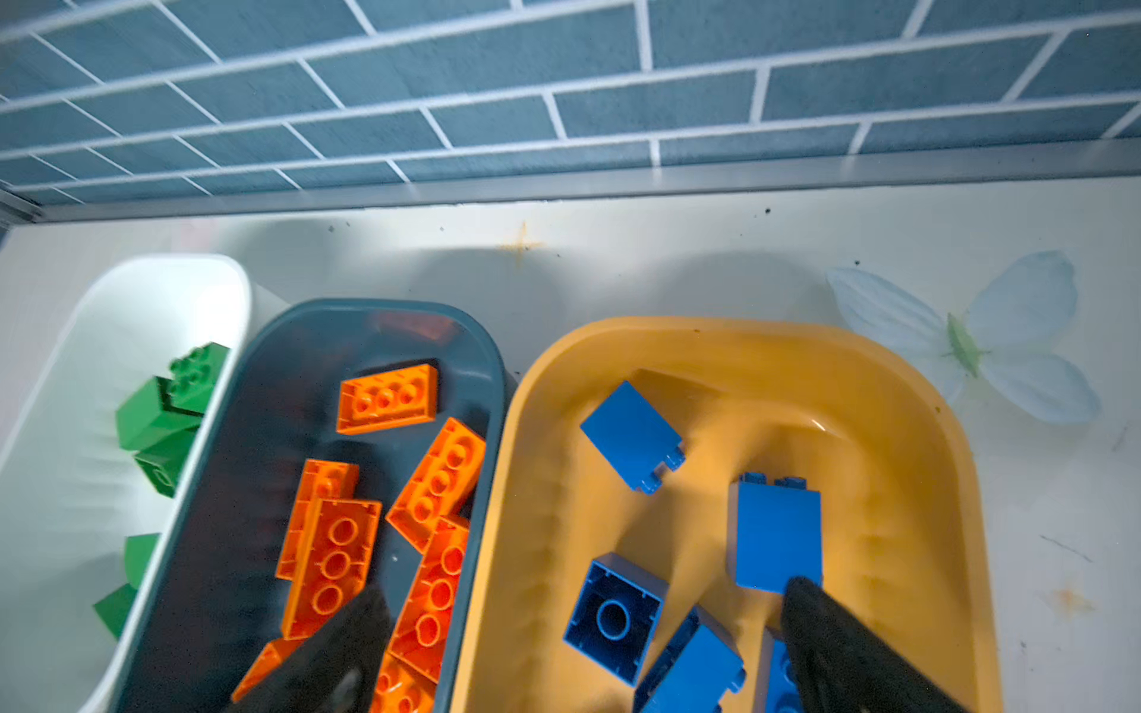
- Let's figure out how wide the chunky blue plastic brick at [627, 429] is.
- 3.8cm
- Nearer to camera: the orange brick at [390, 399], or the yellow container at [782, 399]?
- the yellow container
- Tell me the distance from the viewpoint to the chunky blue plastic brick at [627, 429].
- 19.0cm
